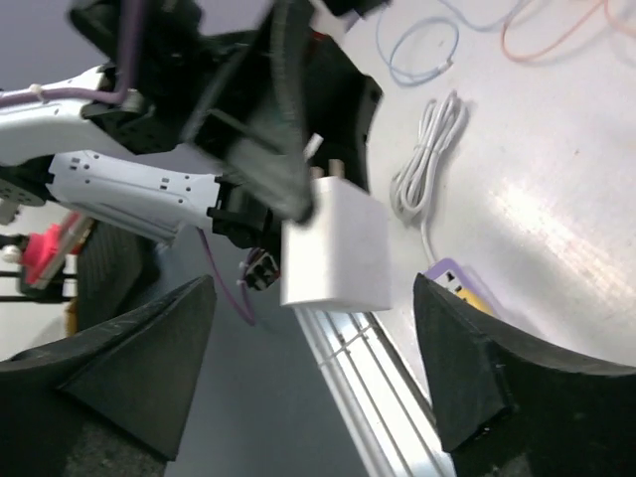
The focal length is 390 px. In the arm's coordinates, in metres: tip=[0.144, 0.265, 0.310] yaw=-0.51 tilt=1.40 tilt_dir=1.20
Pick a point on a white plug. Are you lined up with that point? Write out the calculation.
White plug: pixel (336, 263)
Going straight down, the gripper lands at: (335, 294)
Error right in the image ≈ 0.003 m
Error up in the image ≈ 0.012 m
Image right, in the arm's axes = (cos(yaw), sin(yaw)) = (cos(-0.51), sin(-0.51)) = (0.873, -0.488)
Image up, in the arm's axes = (-sin(yaw), cos(yaw)) = (0.488, 0.873)
Move = error right × image right + error up × image up = 0.003 × (0.873, -0.488) + 0.012 × (0.488, 0.873) = (0.008, 0.009) m
Target = tip + move = (0.144, 0.265) + (0.008, 0.009) = (0.152, 0.274) m
Distance to move = √(0.008² + 0.009²) = 0.012 m
Lined up (within 0.02 m)? 0.012 < 0.02, so yes
